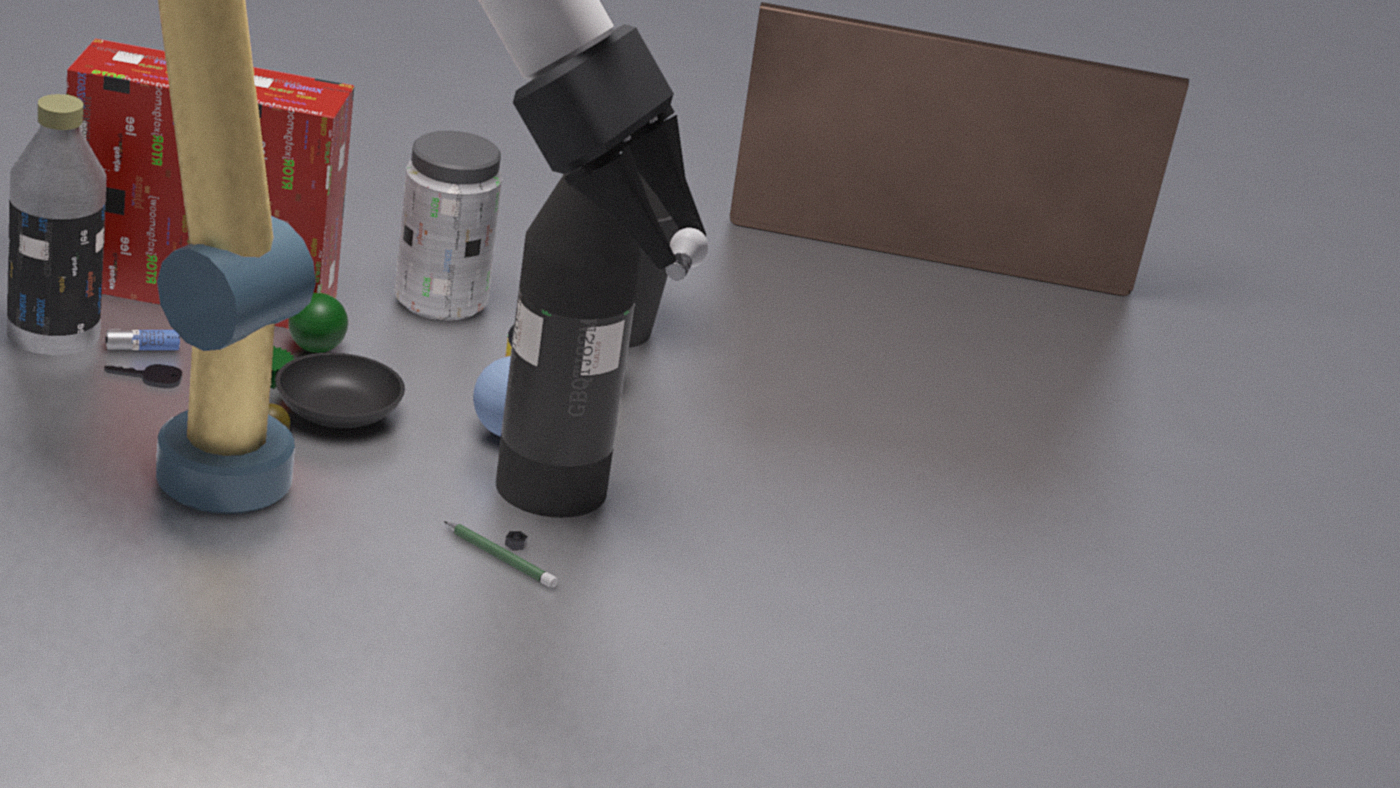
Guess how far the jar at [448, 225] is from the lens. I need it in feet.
6.6
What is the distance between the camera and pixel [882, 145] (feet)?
7.2
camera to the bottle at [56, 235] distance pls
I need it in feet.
6.2
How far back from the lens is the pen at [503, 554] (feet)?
5.9
